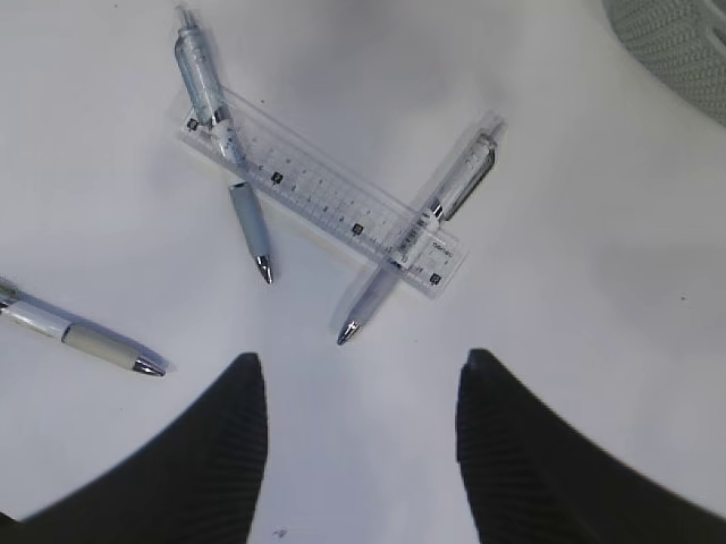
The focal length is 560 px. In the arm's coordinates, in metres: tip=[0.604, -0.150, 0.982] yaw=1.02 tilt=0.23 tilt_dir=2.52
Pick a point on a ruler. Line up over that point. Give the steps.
Ruler: pixel (324, 194)
Going straight down, the gripper lands at: (348, 233)
Gap right in the picture ≈ -0.013 m
Gap up in the picture ≈ 0.020 m
Picture right, in the arm's axes = (cos(yaw), sin(yaw)) = (cos(1.02), sin(1.02)) = (0.523, 0.852)
Picture up, in the arm's axes = (-sin(yaw), cos(yaw)) = (-0.852, 0.523)
Move = gap right × picture right + gap up × picture up = -0.013 × (0.523, 0.852) + 0.020 × (-0.852, 0.523) = (-0.024, -0.001) m
New position = tip + move = (0.604, -0.150) + (-0.024, -0.001) = (0.580, -0.151) m
Distance to move = √((-0.024)² + (-0.001)²) = 0.024 m
Already lined up (within 0.02 m)? 0.024 ≥ 0.02, so no
